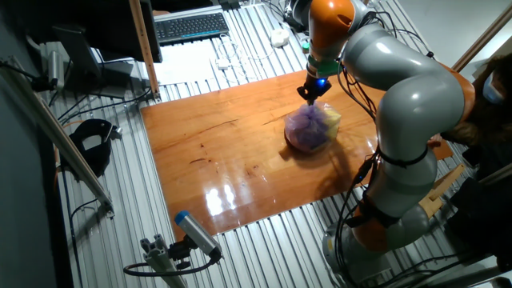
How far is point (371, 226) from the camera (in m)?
0.940
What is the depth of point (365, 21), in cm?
101.7
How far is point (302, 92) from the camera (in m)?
1.257
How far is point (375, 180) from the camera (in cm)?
94.0
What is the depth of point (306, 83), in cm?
124.8
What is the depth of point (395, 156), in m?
0.814
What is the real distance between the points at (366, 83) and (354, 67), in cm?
5.0
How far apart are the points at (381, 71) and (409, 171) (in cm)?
24.2
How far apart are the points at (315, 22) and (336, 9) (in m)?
0.071
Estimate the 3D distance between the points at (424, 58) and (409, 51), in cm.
3.8
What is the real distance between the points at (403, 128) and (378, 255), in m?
0.412
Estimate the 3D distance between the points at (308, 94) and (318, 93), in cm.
4.1
